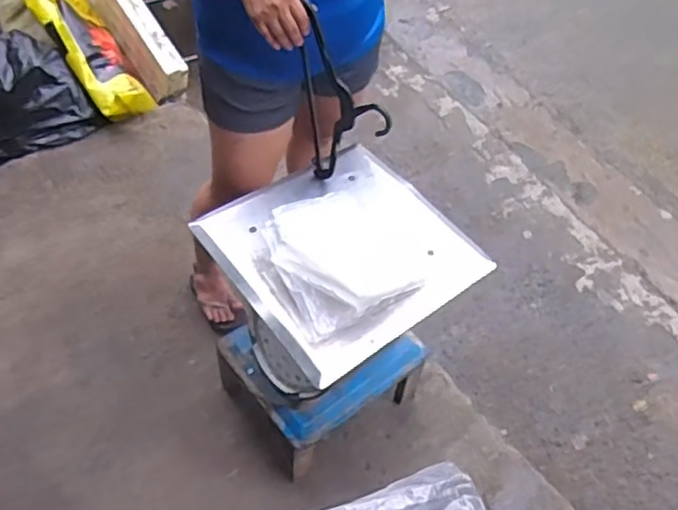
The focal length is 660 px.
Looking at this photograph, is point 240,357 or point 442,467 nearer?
point 442,467

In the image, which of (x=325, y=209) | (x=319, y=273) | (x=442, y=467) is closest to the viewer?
(x=442, y=467)

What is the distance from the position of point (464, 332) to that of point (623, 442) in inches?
18.74

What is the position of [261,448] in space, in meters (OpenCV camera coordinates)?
(-0.165, 0.413, 1.418)

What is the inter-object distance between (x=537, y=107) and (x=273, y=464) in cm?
171.3

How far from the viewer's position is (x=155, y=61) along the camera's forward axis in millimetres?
2091

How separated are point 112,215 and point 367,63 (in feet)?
2.763

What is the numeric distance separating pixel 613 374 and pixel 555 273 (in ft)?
1.097

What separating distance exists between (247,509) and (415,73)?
1.733 meters

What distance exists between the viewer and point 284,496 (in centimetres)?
137.0

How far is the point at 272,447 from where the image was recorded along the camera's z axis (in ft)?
4.646

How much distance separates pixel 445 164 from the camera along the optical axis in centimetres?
218.7

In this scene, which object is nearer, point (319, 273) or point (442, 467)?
point (442, 467)

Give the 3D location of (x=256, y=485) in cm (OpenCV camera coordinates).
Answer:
(-17.3, 48.0, 138.6)

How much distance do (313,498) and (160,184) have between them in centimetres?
93.7

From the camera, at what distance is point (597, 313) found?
1.887 m

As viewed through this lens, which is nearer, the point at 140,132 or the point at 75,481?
the point at 75,481

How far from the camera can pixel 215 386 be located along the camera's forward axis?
1.487 metres

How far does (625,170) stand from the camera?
7.467 feet

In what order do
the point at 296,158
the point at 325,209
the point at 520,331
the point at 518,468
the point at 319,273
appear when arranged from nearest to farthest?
the point at 319,273 → the point at 325,209 → the point at 518,468 → the point at 296,158 → the point at 520,331

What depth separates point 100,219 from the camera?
1.754 m

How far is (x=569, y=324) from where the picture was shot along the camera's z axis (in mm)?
1873

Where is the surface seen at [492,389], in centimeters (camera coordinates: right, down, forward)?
(40.4, 35.4, 174.8)
